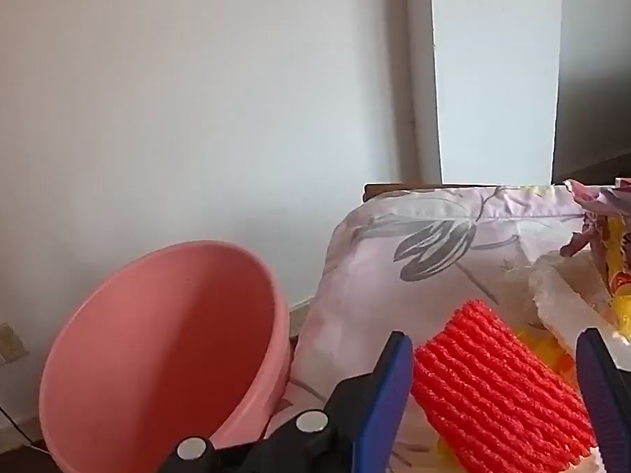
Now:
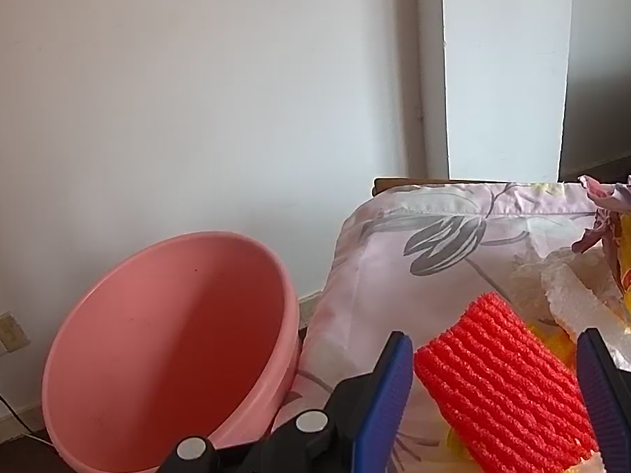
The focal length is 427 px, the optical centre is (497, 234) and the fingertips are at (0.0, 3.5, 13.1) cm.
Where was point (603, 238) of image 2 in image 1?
[591, 241]
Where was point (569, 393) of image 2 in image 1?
[556, 398]
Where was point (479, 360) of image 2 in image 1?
[464, 367]
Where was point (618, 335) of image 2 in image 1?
[606, 339]
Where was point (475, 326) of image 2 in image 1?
[460, 333]
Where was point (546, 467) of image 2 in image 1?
out of view
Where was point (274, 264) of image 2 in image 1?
[264, 273]
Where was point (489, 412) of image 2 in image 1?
[476, 419]
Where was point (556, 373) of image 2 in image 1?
[542, 378]
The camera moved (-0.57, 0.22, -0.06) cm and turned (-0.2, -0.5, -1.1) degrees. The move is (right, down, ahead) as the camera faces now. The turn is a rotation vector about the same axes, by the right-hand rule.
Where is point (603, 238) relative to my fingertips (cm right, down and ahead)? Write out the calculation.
In image 1: (591, 241)
Lens distortion: small
Corrected for the turn = (591, 241) rotated by (0.2, 0.5, 1.1) degrees = (595, 241)
Parallax in x = 595 - 603 = -8 px, too small to triangulate
Depth by eye ~ 25.5 cm
Right of the camera ~ 6.5 cm
Down from the camera ~ 0.3 cm
From the fingertips = (right, down, depth) - fingertips = (6.5, 0.3, 25.5) - (0.0, 3.5, 13.1) = (6.5, -3.2, 12.4) cm
Is that point where the fingertips would close? no
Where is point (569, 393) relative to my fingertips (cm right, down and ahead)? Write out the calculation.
In image 1: (556, 398)
Lens distortion: too large to triangulate
Depth by eye ~ 18.1 cm
Right of the camera ~ 3.2 cm
Down from the camera ~ 7.2 cm
From the fingertips = (right, down, depth) - fingertips = (3.2, 7.2, 18.1) - (0.0, 3.5, 13.1) = (3.2, 3.7, 5.0) cm
Is that point where the fingertips would close? no
